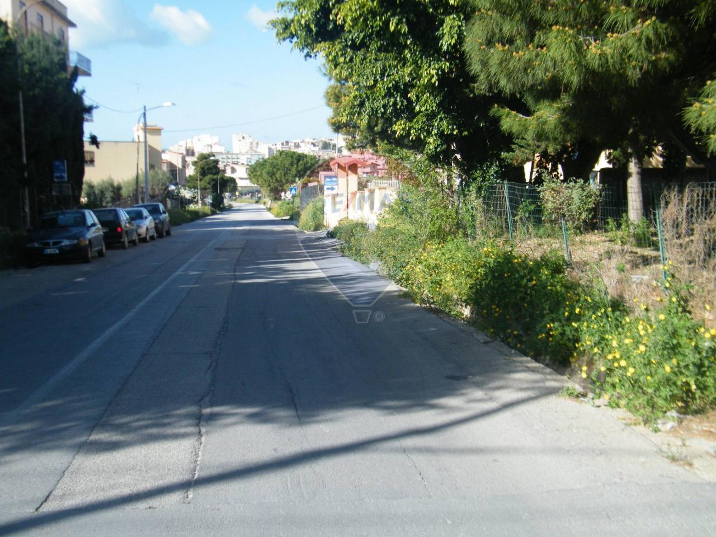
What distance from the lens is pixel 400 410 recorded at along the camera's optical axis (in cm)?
651

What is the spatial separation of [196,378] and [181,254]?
17.8 metres

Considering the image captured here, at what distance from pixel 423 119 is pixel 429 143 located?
2.16 ft

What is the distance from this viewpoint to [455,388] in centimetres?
729

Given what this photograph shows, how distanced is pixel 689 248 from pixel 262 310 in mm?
6844

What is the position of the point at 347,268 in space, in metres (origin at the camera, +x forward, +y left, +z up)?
(18.80, 0.29, -0.01)

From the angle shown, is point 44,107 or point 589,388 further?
point 44,107

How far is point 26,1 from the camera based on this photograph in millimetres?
38719

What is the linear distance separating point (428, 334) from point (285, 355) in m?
2.31

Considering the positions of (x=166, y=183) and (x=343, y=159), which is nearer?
(x=343, y=159)

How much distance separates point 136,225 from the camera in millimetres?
29781

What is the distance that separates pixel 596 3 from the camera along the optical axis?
28.1ft

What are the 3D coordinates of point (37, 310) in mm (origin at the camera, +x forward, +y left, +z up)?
(12102, 5546, -730)

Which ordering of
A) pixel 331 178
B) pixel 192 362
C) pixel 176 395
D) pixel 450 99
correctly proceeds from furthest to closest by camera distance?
1. pixel 331 178
2. pixel 450 99
3. pixel 192 362
4. pixel 176 395

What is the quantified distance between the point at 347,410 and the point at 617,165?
42.5ft

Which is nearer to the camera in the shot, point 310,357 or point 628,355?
point 628,355

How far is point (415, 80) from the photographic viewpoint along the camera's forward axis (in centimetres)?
1423

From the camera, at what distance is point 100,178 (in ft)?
232

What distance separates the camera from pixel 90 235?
21.2m

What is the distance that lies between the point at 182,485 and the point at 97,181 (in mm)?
63086

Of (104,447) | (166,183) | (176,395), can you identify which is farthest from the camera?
(166,183)

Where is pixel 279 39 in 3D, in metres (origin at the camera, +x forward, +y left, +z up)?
(17.44, 1.94, 5.71)

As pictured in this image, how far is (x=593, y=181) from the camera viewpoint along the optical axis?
14039mm
